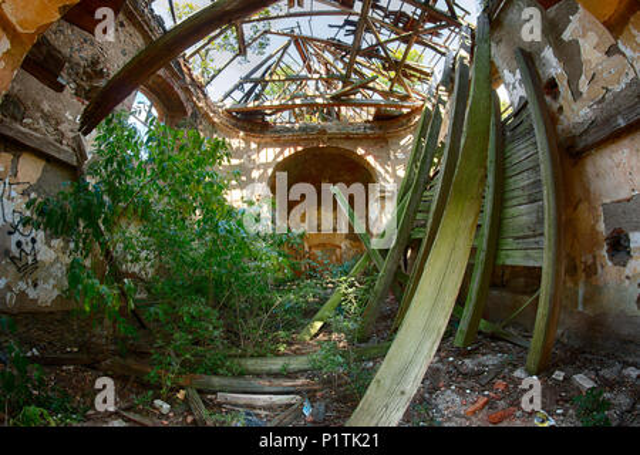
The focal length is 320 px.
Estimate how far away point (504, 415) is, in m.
1.952
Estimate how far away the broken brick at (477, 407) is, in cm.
209.6
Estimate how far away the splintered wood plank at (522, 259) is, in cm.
259.3
